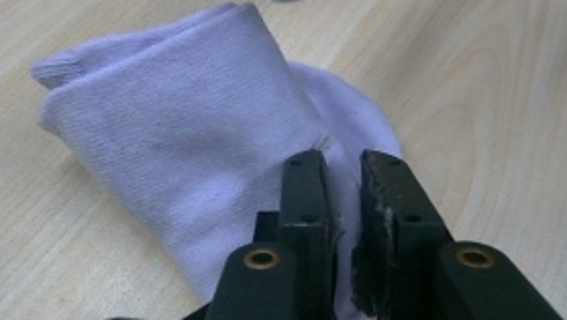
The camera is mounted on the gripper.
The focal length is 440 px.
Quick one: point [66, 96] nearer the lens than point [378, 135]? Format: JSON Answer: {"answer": true}
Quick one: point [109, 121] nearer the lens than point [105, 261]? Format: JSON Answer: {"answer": true}
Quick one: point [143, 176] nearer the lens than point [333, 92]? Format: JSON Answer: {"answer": true}
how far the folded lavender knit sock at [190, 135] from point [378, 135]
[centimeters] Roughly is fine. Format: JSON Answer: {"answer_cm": 6}
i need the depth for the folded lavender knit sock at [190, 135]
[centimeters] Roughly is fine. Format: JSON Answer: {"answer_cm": 9}
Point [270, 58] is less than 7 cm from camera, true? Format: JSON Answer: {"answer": false}
